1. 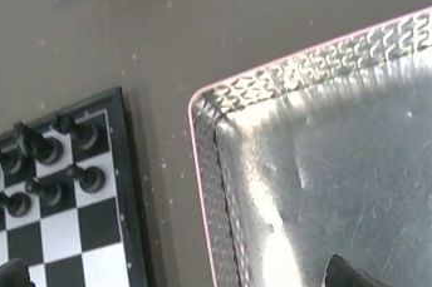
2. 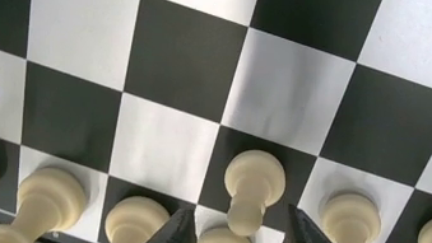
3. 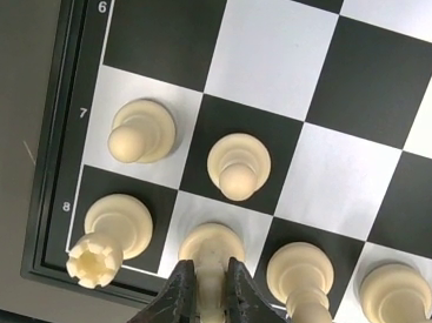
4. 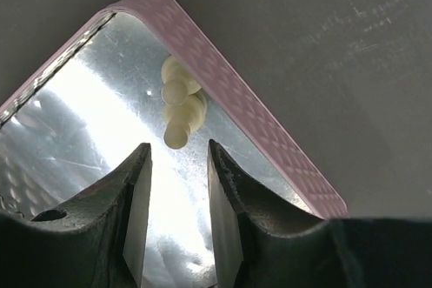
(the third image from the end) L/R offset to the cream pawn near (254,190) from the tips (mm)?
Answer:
right by 4 millimeters
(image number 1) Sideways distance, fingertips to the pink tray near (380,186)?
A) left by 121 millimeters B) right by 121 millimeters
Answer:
B
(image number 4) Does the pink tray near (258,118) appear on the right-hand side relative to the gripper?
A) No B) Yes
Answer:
B
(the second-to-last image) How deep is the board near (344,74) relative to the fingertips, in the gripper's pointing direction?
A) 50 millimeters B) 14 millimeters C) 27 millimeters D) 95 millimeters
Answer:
A
